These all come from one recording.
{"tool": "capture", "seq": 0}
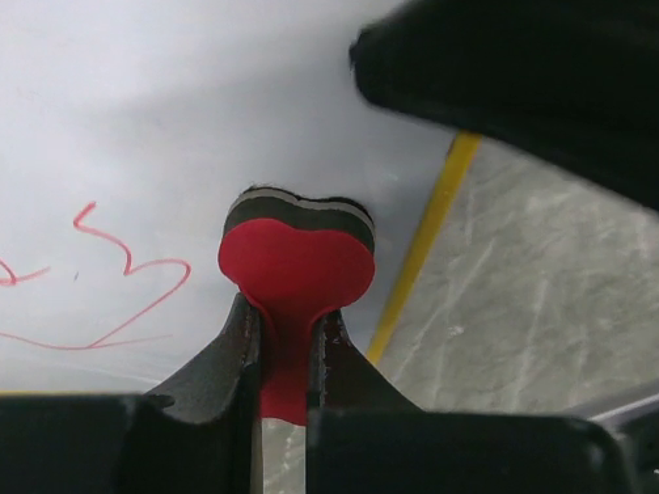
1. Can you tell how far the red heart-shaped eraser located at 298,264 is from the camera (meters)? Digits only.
0.121
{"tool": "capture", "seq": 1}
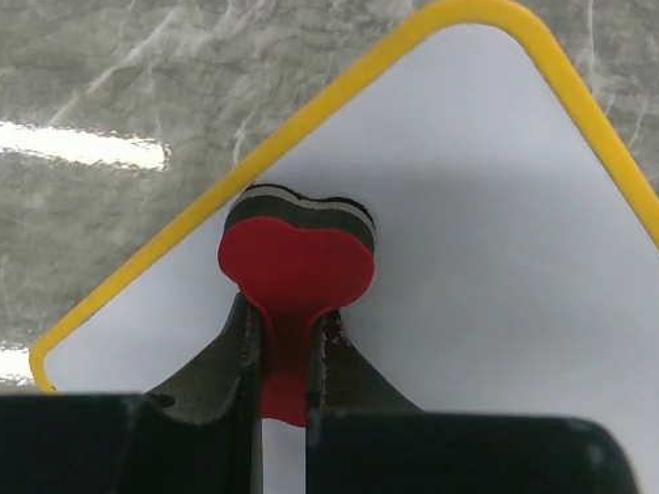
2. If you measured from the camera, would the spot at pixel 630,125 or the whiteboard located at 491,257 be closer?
whiteboard located at 491,257
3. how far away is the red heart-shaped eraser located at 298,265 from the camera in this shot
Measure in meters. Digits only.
0.120
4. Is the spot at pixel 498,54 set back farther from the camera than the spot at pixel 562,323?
Nope.
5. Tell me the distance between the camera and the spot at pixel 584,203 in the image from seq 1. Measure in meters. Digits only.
0.133
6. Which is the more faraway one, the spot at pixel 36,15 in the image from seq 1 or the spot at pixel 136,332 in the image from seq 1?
spot at pixel 36,15 in the image from seq 1
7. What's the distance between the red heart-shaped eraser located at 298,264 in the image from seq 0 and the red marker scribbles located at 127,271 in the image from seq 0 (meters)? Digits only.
0.061
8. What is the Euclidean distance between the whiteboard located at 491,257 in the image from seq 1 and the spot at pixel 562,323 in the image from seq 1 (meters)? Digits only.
0.031
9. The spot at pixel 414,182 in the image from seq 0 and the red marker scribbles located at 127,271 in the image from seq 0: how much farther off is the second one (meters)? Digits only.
0.024
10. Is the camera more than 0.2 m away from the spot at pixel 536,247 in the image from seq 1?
Nope.
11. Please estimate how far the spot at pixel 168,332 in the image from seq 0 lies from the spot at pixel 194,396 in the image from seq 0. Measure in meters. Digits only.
0.099
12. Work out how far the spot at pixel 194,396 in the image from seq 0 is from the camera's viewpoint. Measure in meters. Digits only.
0.078
